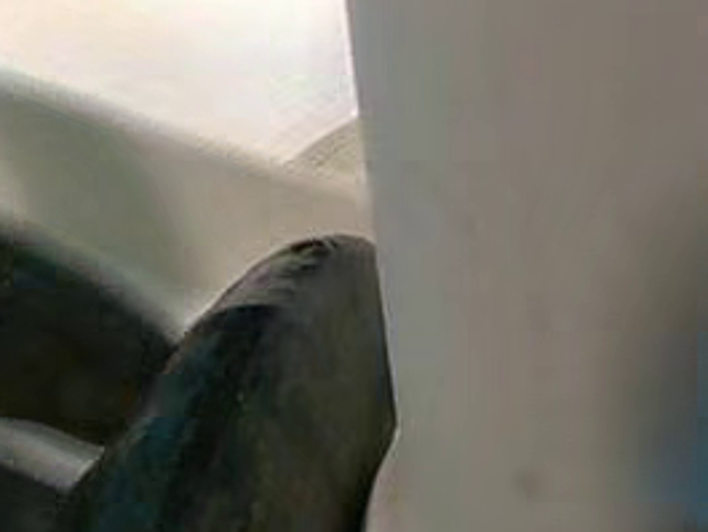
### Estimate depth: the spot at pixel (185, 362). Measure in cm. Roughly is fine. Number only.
7

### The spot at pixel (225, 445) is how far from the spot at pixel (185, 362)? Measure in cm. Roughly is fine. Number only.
1

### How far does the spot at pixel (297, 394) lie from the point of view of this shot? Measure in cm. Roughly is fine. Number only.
7

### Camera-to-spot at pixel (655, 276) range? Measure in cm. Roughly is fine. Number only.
5

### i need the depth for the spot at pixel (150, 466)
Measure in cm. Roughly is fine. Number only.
7

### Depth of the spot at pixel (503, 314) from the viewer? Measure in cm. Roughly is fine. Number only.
5

